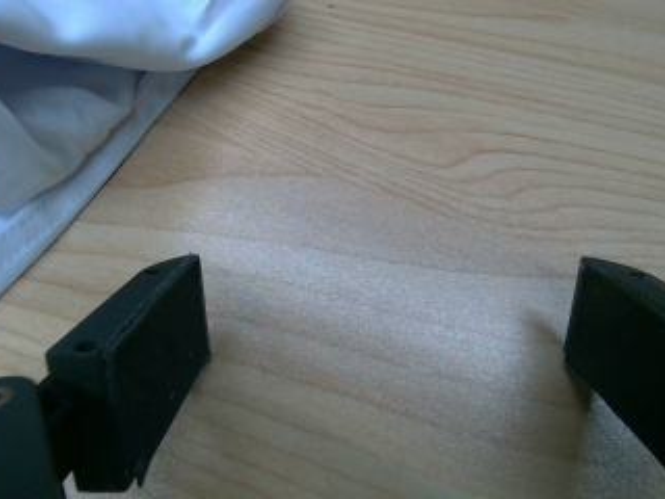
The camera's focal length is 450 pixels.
Q: the spot at 645,36 further from lens than the spot at 42,181
Return a boolean.
A: true
Q: What's the camera depth reading for the spot at 346,240?
A: around 11.4 centimeters
Q: Compare the spot at 605,423 with the spot at 273,248: which one is closer to the camera?
A: the spot at 605,423
Q: What's the z-distance of the spot at 653,231 from the camera?
A: around 11.3 centimeters
